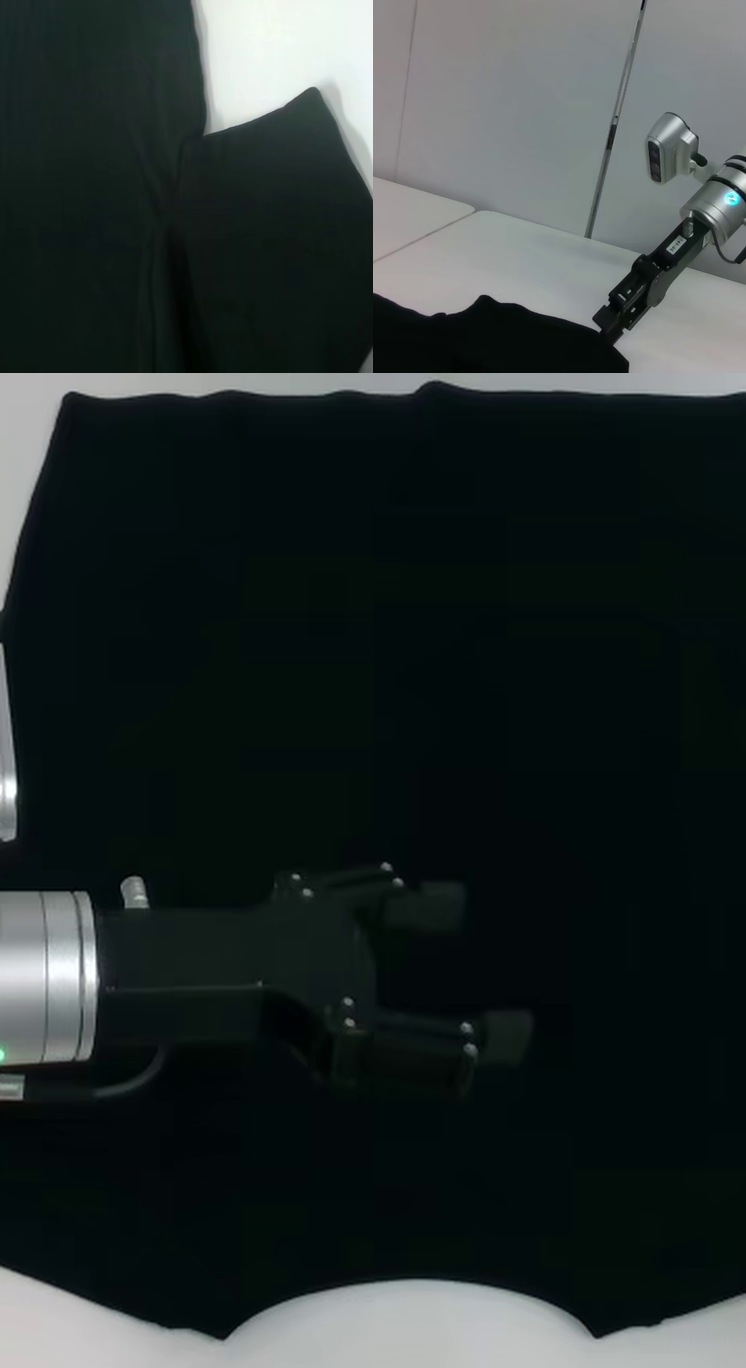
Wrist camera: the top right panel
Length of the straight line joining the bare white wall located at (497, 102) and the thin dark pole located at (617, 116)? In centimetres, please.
Estimated: 20 centimetres.
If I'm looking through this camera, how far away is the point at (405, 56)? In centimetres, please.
About 82 centimetres.
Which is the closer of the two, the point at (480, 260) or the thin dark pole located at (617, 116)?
The point at (480, 260) is nearer.
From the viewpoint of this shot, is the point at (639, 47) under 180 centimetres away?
yes
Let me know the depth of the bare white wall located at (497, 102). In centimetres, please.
Approximately 80 centimetres.
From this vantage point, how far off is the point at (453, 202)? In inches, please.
Its depth is about 33 inches.
